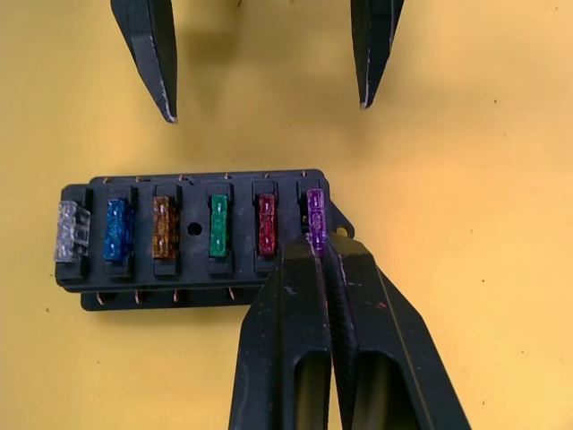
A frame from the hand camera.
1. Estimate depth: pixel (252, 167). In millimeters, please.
Looks like 150 millimeters.
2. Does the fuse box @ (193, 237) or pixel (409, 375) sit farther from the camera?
It's the fuse box @ (193, 237).
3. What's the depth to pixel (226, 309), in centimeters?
It's 13.7 centimeters away.
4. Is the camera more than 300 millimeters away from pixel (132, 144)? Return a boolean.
false
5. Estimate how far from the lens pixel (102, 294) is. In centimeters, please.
It's 12.6 centimeters away.
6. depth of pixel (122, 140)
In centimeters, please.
Looks like 15.1 centimeters.
